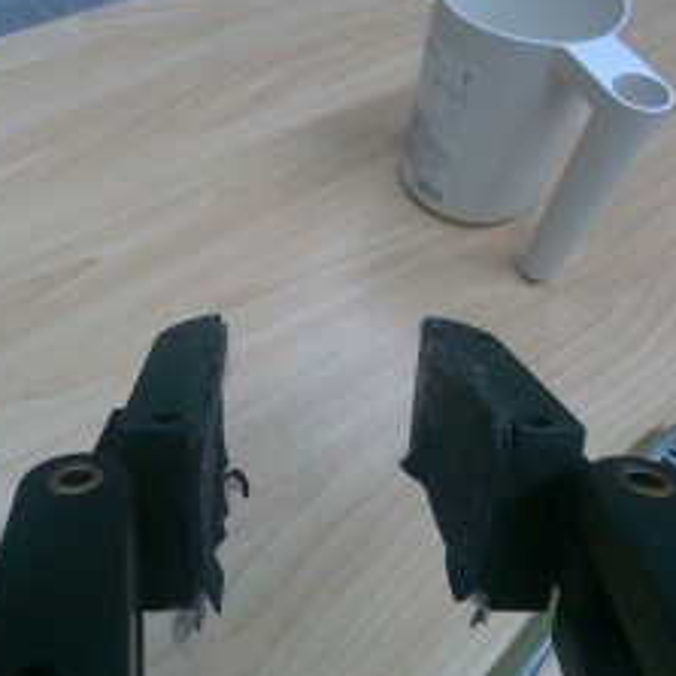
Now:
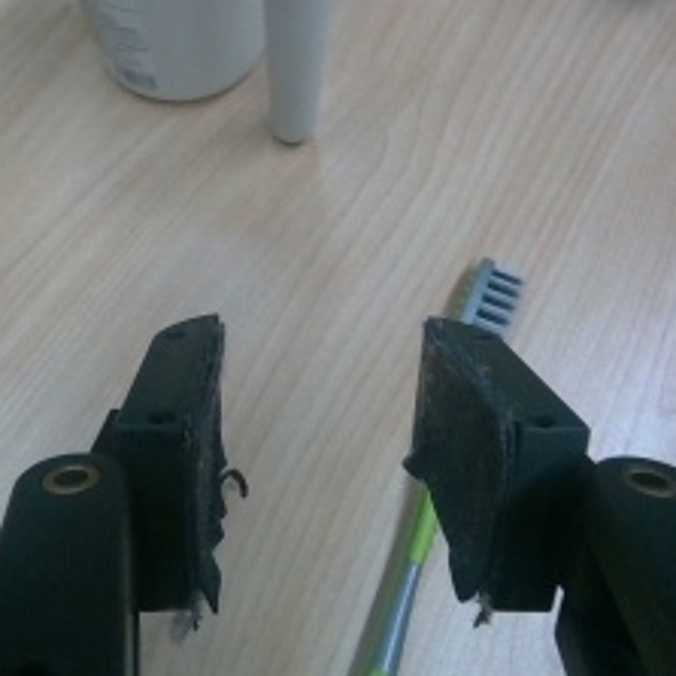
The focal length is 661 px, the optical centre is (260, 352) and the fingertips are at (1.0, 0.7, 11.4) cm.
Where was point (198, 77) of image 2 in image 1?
[478, 204]
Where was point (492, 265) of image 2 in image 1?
out of view
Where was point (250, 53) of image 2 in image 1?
[525, 201]
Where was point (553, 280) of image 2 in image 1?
out of view
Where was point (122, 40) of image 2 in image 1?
[434, 158]
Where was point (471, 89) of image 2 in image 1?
out of view
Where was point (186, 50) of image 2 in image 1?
[478, 181]
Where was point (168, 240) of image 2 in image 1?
[409, 313]
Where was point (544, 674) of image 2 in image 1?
out of view
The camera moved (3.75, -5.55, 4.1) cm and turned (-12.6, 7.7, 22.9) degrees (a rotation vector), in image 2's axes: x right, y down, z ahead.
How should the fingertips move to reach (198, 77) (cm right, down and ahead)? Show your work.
Same point in image 1: (478, 204)
Lens distortion: small
Corrected for the turn = (478, 204) rotated by (12.6, -7.7, -22.9) degrees = (292, -11)
Parallax in x = 292 - 198 = 94 px
Pixels from centre = 292 - 260 = 32 px
Depth = (focal length · move right - pixels from centre · move ahead) / parallax = (661 · 3.75 - 32 · 4.1) / 94 = (2478.75 - 131.2) / 94 = 2347.55 / 94 = 25.0 cm
Right of the camera = (x - centre x) · depth / focal length = (198 - 260) · 25.0 / 661 = -2.3 cm
Down from the camera = (y - centre y) · depth / focal length = (77 - 352) · 25.0 / 661 = -10.4 cm
Offset = (right, down, depth) - fingertips = (-2.3, -10.4, 25.0) - (1.0, 0.7, 11.4) = (-3.3, -11.1, 13.6) cm
Between the fingers? no
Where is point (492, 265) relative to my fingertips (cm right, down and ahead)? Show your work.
Same point in image 1: out of view, so can't triangulate
Estimated depth ≈ 22.3 cm
Right of the camera = (x - centre x) · depth / focal length = (492 - 260) · 22.3 / 661 = 7.8 cm
Down from the camera = (y - centre y) · depth / focal length = (265 - 352) · 22.3 / 661 = -2.9 cm
Offset = (right, down, depth) - fingertips = (7.8, -2.9, 22.3) - (1.0, 0.7, 11.4) = (6.8, -3.6, 10.9) cm
Between the fingers? no
